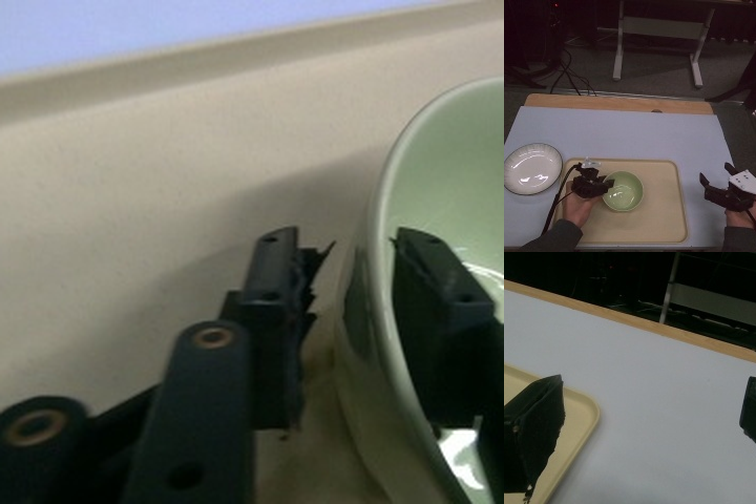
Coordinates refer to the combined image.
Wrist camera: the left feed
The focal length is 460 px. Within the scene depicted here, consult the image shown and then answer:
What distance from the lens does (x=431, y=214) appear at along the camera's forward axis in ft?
0.514

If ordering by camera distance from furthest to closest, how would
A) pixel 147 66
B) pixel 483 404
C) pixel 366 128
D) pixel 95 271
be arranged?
pixel 366 128
pixel 147 66
pixel 95 271
pixel 483 404

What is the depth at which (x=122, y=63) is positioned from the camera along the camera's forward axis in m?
0.142

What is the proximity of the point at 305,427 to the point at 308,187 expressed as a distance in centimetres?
7.6

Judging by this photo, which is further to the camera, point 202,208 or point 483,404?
point 202,208

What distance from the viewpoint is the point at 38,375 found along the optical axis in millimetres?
114

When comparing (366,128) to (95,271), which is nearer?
(95,271)

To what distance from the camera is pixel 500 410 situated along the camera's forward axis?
64 millimetres

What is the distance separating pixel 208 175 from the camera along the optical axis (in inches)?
5.76

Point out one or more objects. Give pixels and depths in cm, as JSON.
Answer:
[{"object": "tray", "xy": [49, 211], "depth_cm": 13.1}]

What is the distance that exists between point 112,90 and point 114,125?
10mm

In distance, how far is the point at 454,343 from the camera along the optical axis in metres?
0.071

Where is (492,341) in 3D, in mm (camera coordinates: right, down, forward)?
(38, 14, 68)

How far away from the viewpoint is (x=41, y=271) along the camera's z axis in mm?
124

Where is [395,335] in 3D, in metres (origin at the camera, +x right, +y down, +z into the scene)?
(0.024, 0.014, 0.075)

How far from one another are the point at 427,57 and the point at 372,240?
0.155m

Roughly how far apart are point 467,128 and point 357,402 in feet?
0.289

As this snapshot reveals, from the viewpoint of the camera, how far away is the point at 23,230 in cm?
12.7
